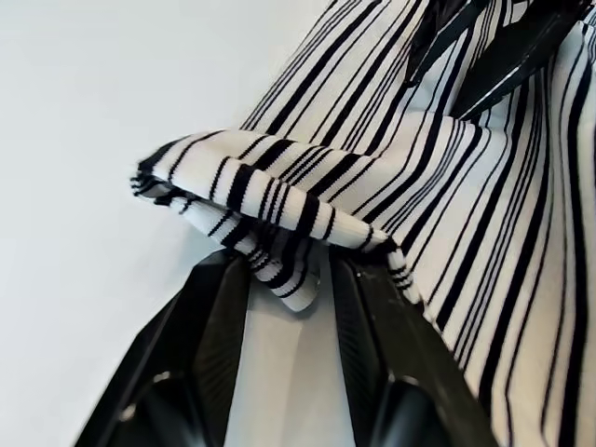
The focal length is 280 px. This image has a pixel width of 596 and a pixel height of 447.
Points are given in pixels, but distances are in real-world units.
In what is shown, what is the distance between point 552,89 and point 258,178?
0.154 meters

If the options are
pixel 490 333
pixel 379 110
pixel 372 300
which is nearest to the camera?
pixel 372 300

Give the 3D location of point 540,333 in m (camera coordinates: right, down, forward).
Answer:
(0.075, 0.029, 0.088)

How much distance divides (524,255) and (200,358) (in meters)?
0.110

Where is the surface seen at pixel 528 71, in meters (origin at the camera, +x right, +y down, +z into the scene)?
(0.090, -0.067, 0.111)

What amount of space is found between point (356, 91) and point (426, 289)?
0.305ft

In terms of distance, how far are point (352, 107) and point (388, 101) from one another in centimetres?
1.8

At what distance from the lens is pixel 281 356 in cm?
8.9

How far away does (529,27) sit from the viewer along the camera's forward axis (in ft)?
0.372

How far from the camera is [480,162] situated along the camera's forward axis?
11.8cm

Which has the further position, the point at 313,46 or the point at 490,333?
the point at 313,46

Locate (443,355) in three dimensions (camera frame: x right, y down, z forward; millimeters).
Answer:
(28, 23, 55)

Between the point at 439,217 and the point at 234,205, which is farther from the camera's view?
the point at 439,217

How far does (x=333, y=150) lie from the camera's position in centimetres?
11.1

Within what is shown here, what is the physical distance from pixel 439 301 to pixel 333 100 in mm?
94

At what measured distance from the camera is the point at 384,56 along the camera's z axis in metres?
0.139

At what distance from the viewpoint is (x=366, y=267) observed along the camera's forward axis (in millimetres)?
71

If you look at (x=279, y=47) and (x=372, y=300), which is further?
(x=279, y=47)

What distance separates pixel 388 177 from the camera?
0.108 metres

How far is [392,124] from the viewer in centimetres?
12.2

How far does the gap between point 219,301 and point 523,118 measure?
6.15 inches

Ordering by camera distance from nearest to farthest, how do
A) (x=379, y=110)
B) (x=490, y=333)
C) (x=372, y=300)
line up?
(x=372, y=300), (x=490, y=333), (x=379, y=110)

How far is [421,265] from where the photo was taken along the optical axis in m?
0.094
